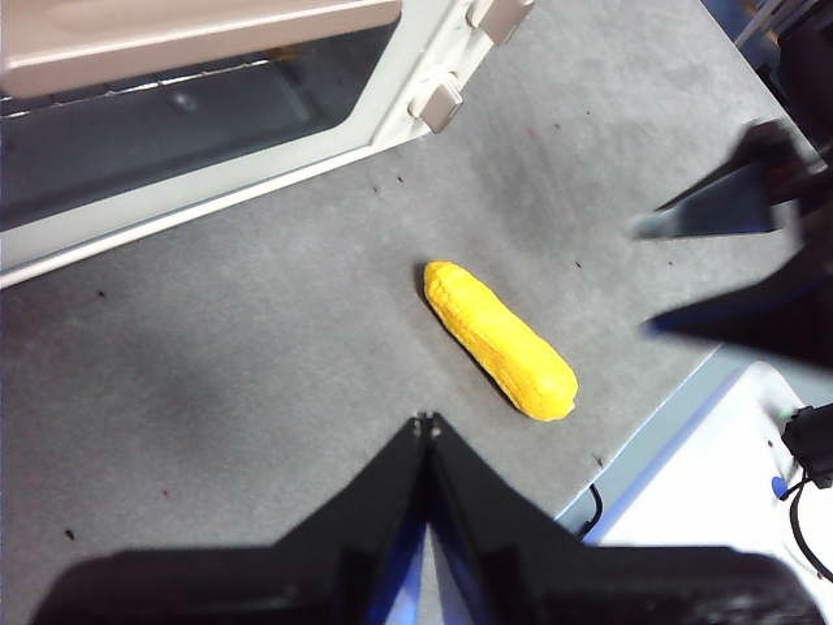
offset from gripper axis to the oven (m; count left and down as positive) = 0.132, -0.050
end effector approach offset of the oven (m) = 0.189
